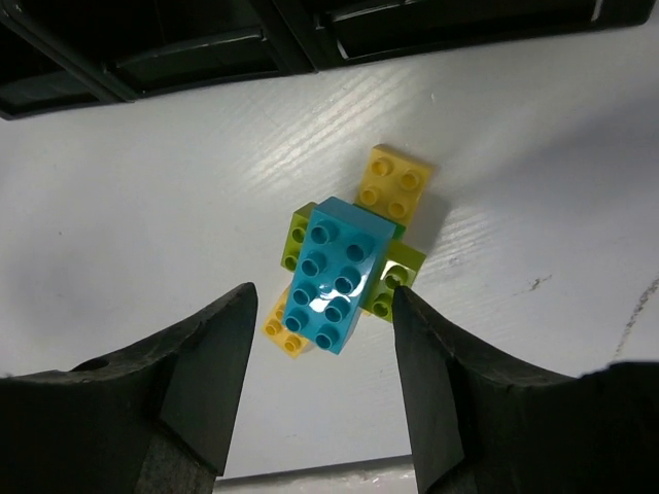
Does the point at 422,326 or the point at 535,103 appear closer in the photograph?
the point at 422,326

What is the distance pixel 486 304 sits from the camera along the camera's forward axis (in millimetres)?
217

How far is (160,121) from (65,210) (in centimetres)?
14.6

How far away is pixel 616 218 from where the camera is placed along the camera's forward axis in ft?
0.58

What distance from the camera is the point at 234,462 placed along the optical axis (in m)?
0.38

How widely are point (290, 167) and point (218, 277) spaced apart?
0.11 m

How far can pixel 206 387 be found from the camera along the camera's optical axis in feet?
0.32

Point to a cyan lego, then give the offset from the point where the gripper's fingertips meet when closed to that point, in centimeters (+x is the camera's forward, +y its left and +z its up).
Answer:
(335, 273), offset (1.9, -0.4, 0.7)

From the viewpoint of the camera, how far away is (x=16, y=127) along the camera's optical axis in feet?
1.06

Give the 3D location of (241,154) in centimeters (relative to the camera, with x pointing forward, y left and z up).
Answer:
(24.5, 5.8, 5.5)

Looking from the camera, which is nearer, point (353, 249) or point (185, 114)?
point (353, 249)

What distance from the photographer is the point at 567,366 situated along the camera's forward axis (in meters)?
0.21

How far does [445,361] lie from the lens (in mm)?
79

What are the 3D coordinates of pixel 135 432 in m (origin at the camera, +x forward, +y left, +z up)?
(0.065, 0.033, -0.030)

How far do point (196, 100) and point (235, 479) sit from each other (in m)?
0.34

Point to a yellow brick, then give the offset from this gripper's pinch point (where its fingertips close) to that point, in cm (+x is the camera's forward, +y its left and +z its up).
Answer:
[396, 183], offset (5.3, -3.5, 4.9)

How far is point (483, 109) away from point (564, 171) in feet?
0.15

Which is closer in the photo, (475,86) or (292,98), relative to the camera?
(475,86)

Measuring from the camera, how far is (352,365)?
10.67 inches
